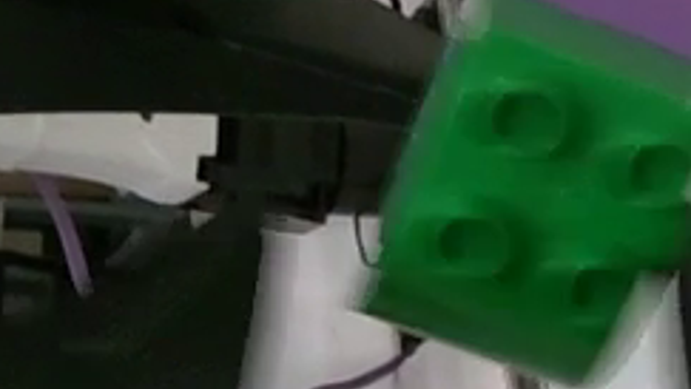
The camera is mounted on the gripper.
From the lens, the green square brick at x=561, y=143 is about twelve centimetres away.
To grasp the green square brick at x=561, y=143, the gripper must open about three centimetres.
